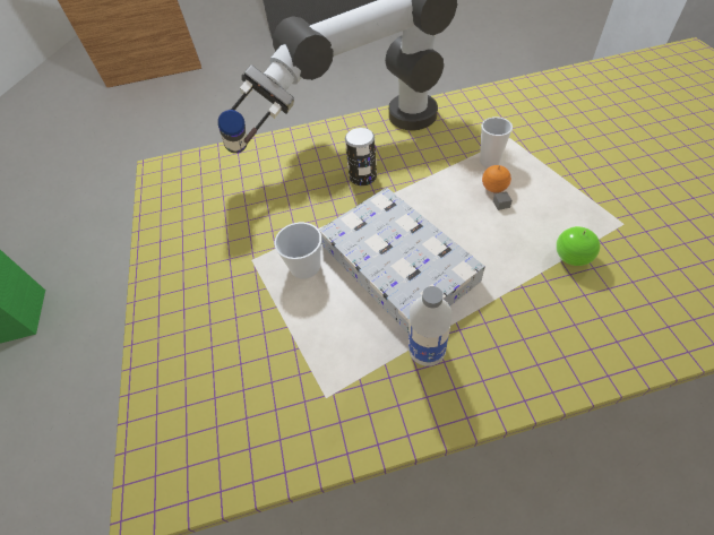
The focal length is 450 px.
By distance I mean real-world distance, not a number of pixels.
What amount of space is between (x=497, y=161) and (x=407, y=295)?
44.6cm

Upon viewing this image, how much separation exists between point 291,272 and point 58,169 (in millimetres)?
2119

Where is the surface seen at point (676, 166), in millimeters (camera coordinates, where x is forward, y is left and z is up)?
(1019, -723, 229)

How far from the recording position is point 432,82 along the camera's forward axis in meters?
1.078

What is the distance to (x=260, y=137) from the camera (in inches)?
47.04

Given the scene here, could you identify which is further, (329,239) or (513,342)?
(329,239)

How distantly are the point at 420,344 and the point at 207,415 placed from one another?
373 millimetres

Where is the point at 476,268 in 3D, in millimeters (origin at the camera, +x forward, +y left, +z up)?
(834, -220, -2)

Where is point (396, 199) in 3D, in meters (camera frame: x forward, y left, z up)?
(0.952, -0.083, 0.144)

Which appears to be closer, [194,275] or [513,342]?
[513,342]

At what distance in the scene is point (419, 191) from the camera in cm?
103.2

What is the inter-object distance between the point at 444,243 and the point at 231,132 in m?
0.473

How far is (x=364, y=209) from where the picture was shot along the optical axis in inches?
37.06

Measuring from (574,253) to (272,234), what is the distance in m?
0.609

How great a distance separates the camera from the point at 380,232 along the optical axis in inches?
35.51

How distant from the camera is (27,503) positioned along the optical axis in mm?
1412

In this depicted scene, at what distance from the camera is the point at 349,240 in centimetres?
89.6

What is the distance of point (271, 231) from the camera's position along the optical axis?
99.5cm

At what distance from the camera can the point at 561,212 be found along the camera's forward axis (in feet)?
3.167

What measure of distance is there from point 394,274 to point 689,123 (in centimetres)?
87.4
